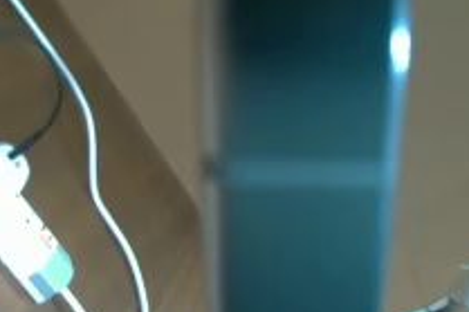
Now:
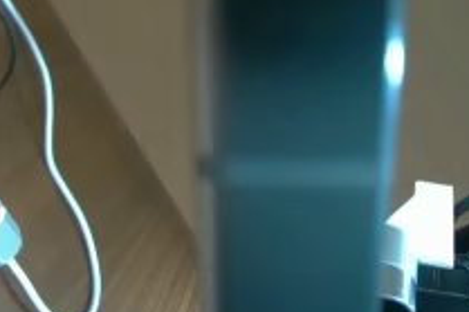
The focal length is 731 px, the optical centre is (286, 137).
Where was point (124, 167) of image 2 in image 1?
[165, 198]
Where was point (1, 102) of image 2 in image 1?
[48, 140]
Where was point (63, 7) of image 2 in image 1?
[101, 49]
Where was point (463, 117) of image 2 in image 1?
out of view
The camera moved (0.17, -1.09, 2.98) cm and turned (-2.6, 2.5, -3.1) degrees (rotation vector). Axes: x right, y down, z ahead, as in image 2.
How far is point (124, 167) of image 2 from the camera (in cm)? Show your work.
In image 1: (165, 198)
Lens distortion: small
With the camera's turn undone = (165, 198) rotated by (2.6, -2.5, 3.1) degrees = (130, 158)
Shift in y = 158 − 167 = -9 px, too small to triangulate
Estimated depth ≈ 99.0 cm
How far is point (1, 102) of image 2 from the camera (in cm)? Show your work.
In image 1: (48, 140)
Lens distortion: small
With the camera's turn undone = (48, 140) rotated by (2.6, -2.5, 3.1) degrees = (13, 93)
Shift in x = 13 − 1 = 12 px
Pixels from centre = 13 − 286 = -273 px
Depth = (focal length × move right − pixels from centre × move ahead) / shift = (731 × 0.17 − (-273) × 2.98) / 12 = (124.27 − (-813.54)) / 12 = 937.81 / 12 = 78.2 cm
